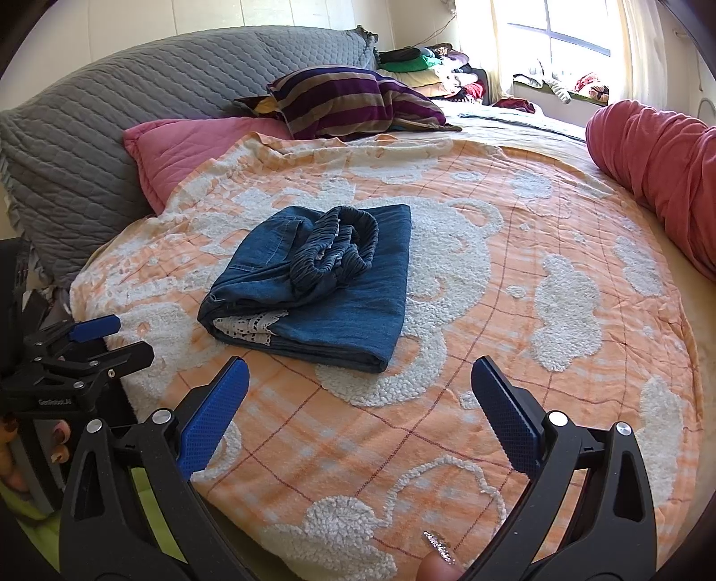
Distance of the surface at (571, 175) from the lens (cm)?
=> The distance between the lens and the surface at (571, 175) is 46.9 cm.
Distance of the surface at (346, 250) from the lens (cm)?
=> The distance between the lens and the surface at (346, 250) is 25.7 cm.
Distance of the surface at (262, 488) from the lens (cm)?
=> The distance between the lens and the surface at (262, 488) is 14.5 cm.
